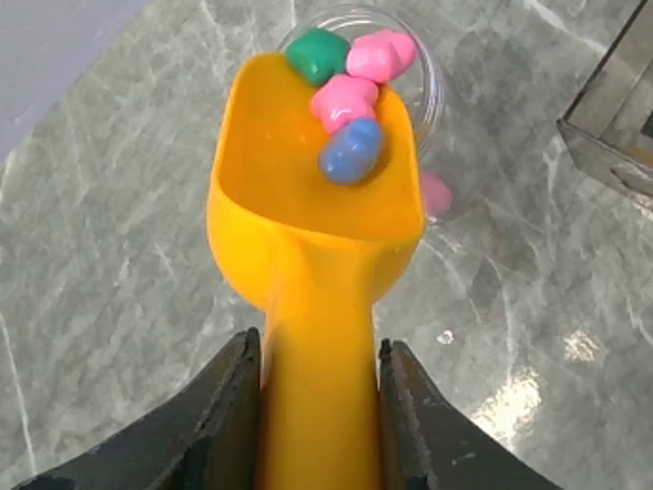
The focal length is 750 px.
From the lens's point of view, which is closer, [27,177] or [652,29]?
[652,29]

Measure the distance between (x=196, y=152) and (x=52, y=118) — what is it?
0.11m

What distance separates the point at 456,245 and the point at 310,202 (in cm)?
14.8

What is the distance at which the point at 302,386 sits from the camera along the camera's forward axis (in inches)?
5.26

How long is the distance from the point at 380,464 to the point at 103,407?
0.34 meters

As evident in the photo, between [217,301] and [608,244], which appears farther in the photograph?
[217,301]

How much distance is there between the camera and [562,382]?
0.33 m

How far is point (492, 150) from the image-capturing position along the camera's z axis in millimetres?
358

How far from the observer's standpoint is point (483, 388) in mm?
343

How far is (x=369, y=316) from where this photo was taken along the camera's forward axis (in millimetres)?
156

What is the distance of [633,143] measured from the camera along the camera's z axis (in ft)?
1.09

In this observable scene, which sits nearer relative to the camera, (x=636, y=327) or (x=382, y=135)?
(x=382, y=135)

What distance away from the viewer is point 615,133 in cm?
33.6

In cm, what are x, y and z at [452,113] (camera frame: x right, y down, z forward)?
(6.3, -6.5, 36.9)

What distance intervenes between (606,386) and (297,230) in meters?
0.21

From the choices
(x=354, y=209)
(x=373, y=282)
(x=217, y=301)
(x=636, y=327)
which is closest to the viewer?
(x=373, y=282)

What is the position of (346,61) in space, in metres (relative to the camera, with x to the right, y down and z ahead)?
(0.007, -0.063, 0.258)

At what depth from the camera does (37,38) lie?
437 millimetres

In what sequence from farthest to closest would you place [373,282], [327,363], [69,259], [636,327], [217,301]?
1. [69,259]
2. [217,301]
3. [636,327]
4. [373,282]
5. [327,363]

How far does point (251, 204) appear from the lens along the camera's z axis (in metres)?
0.21

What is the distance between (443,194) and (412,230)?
16.6 centimetres

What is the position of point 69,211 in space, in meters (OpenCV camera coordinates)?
(-0.155, -0.020, 0.456)

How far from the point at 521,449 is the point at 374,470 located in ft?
0.76
